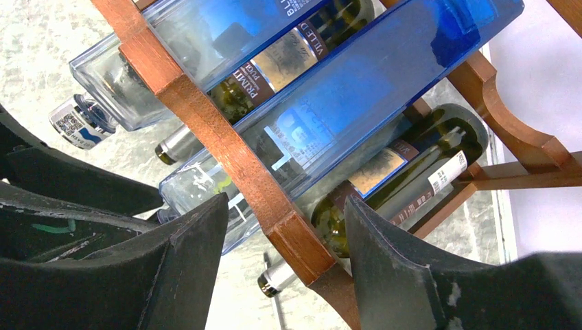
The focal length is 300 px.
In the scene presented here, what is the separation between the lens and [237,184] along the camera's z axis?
0.419 feet

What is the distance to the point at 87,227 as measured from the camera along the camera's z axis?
0.503ft

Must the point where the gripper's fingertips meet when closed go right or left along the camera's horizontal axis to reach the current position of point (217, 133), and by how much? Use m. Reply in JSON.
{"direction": "left", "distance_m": 0.028}

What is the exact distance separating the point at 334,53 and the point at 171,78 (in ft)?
0.351

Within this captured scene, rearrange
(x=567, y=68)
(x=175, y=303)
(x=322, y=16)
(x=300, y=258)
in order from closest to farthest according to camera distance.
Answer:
(x=175, y=303) → (x=300, y=258) → (x=322, y=16) → (x=567, y=68)

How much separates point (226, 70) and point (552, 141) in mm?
263

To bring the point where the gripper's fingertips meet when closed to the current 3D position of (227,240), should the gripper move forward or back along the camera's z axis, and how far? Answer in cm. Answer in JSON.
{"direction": "forward", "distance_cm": 3.5}

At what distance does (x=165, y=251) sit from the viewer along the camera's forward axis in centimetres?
8.1

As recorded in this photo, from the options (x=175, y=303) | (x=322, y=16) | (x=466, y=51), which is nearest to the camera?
(x=175, y=303)

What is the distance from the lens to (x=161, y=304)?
0.078 metres

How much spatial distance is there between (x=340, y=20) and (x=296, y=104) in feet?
0.625

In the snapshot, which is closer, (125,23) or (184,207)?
(125,23)

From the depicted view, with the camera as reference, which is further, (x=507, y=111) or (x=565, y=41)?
(x=565, y=41)

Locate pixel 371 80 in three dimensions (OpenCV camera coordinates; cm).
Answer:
(4.8, -5.3, 18.9)

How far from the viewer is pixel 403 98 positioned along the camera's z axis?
19.1cm

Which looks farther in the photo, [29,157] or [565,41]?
[565,41]

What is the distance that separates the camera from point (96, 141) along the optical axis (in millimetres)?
202

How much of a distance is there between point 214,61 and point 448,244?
13.96 inches

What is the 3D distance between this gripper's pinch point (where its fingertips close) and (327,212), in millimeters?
176

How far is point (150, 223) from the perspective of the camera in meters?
0.181

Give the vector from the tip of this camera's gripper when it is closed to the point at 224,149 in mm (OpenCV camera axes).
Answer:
(-25, -25, -20)

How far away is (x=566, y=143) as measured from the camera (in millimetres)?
346

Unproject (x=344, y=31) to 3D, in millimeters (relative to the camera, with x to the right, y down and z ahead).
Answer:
(52, -143, 323)

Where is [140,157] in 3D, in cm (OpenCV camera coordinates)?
(-19.6, -0.7, 37.2)

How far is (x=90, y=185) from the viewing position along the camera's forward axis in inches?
7.95

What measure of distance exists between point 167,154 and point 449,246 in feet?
1.194

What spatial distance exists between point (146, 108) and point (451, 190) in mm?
343
